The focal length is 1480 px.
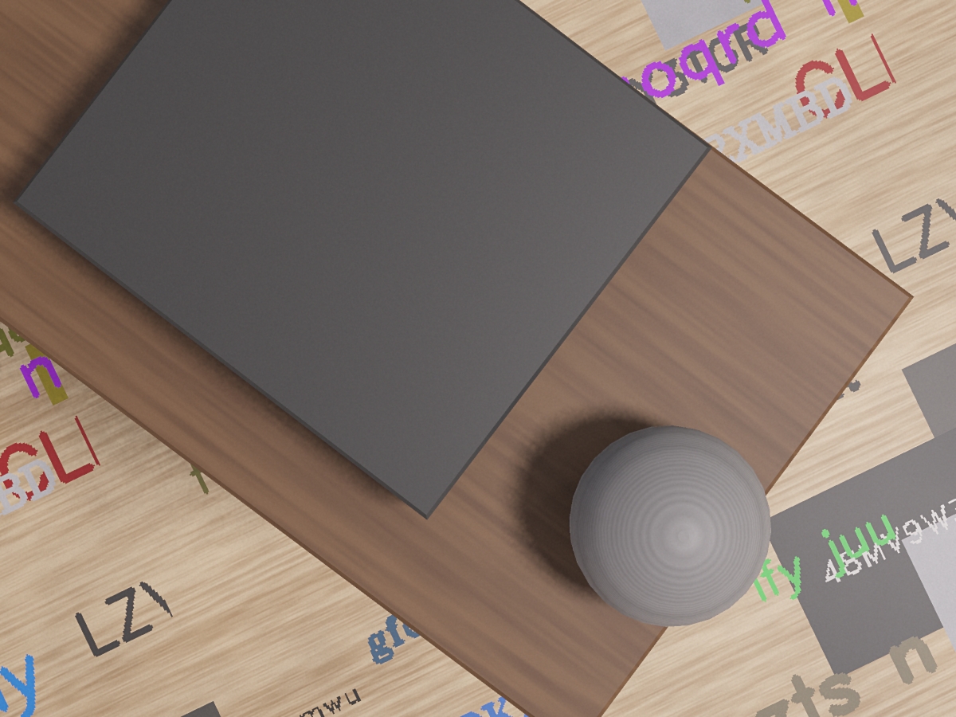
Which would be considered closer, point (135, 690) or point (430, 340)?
point (430, 340)

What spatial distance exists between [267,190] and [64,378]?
1.217ft

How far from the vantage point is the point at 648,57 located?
63.5 centimetres

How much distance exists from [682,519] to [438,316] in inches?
2.41

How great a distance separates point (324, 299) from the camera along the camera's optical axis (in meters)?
0.290

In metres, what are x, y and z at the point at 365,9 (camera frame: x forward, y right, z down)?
(0.291, -0.022, -0.069)

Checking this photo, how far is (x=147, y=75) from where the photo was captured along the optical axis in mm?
291

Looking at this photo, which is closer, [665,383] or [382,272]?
[382,272]

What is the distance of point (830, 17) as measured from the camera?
0.636 m

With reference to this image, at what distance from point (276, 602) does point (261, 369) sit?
36.0 centimetres

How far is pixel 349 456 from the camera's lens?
29.0cm

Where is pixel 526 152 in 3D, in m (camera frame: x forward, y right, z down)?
(0.291, 0.010, -0.040)

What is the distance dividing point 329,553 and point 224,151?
8.8 cm

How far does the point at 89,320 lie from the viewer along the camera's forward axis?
0.316m

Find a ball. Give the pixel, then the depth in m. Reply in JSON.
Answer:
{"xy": [670, 526], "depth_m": 0.276}

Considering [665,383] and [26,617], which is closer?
[665,383]

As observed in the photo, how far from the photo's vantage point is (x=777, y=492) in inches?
24.95

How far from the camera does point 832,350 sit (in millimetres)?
316
